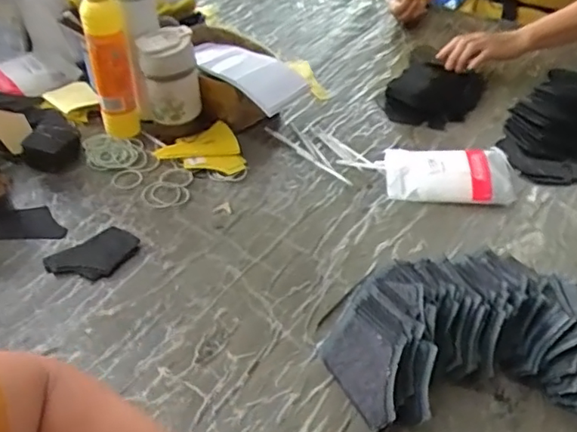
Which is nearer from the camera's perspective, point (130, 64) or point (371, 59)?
point (130, 64)

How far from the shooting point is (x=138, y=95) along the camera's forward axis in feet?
2.68

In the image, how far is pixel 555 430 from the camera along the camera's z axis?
0.54 meters

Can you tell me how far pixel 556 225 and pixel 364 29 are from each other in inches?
23.91

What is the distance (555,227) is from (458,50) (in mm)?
400

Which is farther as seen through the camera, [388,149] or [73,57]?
[73,57]

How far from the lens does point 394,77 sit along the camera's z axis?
1014 millimetres

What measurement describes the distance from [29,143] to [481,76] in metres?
0.75

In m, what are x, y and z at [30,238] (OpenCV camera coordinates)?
(-0.322, 0.028, 0.709)

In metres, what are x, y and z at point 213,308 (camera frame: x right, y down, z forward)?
(-0.085, 0.105, 0.641)

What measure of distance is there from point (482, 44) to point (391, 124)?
233 millimetres

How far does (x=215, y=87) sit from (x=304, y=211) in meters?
0.24

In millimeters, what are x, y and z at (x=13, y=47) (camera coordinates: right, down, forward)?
(-466, -287, 963)

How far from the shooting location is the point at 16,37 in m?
0.98

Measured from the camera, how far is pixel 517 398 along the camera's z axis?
562 mm

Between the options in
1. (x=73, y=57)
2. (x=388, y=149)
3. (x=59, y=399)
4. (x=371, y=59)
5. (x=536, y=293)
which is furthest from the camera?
(x=371, y=59)

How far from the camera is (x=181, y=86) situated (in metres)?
0.81

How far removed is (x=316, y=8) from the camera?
1.23 metres

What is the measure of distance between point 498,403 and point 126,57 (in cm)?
62.9

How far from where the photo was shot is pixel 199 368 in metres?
0.58

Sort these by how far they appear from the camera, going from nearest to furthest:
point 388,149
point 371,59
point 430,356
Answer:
point 430,356, point 388,149, point 371,59

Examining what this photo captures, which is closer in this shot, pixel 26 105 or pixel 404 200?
pixel 404 200

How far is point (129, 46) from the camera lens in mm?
768
